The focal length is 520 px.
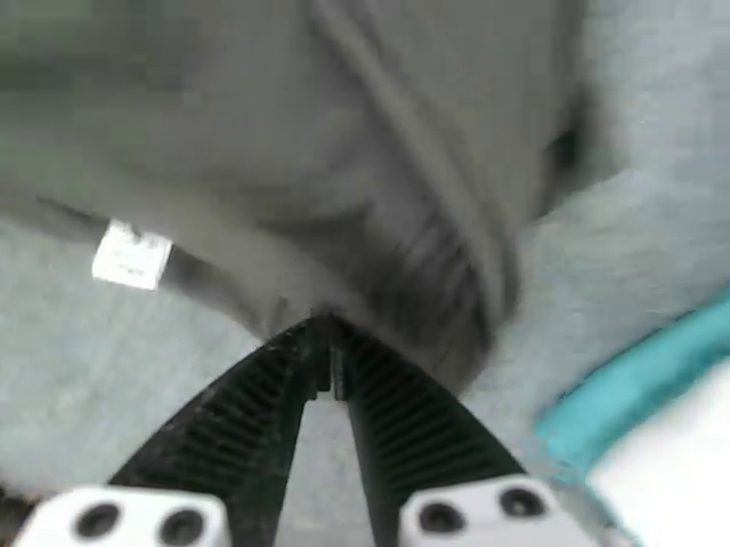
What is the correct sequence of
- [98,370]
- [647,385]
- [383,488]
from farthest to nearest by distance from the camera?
[98,370] → [647,385] → [383,488]

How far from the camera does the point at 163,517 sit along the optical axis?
0.071 m

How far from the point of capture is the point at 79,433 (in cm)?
21.2

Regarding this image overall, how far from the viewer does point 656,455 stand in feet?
0.461

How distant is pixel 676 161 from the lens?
0.145 meters

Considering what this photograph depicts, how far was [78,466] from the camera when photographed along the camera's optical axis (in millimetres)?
223

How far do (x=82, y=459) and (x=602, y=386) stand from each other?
0.207 m

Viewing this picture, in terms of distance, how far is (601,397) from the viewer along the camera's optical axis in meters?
0.170

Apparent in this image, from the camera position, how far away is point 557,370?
7.18 inches

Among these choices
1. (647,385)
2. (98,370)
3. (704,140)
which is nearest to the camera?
(704,140)

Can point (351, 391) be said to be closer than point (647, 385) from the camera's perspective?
Yes

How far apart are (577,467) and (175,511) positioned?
0.145 meters

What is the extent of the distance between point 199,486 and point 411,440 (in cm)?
3.6

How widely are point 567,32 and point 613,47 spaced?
1.4 centimetres

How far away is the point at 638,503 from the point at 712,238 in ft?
0.262

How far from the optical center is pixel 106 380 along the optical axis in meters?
0.197

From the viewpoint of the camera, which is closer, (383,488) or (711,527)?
(383,488)

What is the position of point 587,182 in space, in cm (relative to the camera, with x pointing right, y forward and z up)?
(6.5, 14.9, 2.4)

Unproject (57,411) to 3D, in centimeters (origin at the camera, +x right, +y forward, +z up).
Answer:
(-12.0, 20.7, -5.7)

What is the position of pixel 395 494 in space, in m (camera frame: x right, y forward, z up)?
(0.006, 0.082, -0.036)

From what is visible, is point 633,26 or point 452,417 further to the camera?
point 633,26

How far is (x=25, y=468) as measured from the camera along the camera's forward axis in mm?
226

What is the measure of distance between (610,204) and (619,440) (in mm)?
68
